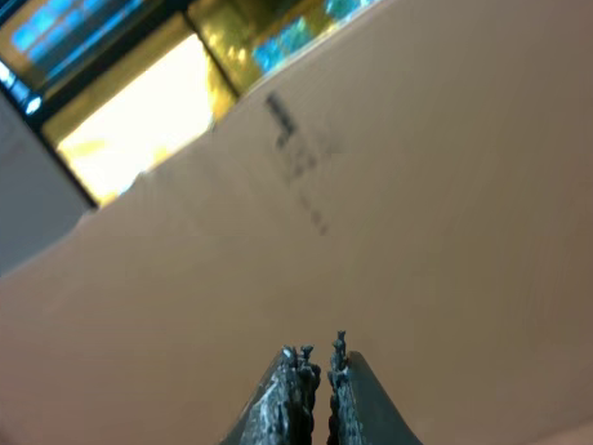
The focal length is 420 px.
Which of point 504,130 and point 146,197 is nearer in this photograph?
point 504,130

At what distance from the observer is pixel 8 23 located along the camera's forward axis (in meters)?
2.78

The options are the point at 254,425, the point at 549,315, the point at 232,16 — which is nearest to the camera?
the point at 254,425

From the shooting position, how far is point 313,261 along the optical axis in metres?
0.71

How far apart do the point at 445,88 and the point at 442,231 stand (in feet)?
0.71

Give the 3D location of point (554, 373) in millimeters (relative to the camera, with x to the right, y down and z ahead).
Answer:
(427, 249, 658)

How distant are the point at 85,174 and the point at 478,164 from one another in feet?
10.02

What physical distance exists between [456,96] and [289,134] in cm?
25.8

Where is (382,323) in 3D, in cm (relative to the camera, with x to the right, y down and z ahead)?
(14.7, 17.1, 70.4)

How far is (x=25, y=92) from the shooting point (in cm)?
291.5

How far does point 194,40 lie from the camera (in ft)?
8.85

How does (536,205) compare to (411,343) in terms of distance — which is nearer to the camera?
(536,205)

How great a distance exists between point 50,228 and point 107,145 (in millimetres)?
702

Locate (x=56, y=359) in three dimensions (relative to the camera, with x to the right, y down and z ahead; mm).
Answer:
(-494, 282, 898)

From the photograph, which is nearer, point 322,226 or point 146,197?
point 322,226

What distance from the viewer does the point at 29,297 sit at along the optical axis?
0.88 metres

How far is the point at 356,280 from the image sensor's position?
699 millimetres

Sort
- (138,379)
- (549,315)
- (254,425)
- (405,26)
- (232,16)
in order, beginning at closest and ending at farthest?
(254,425), (405,26), (549,315), (138,379), (232,16)

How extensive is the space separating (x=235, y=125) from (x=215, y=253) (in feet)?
0.74

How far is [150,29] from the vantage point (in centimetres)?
272.0

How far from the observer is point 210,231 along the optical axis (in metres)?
0.74

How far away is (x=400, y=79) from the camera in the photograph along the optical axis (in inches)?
23.63
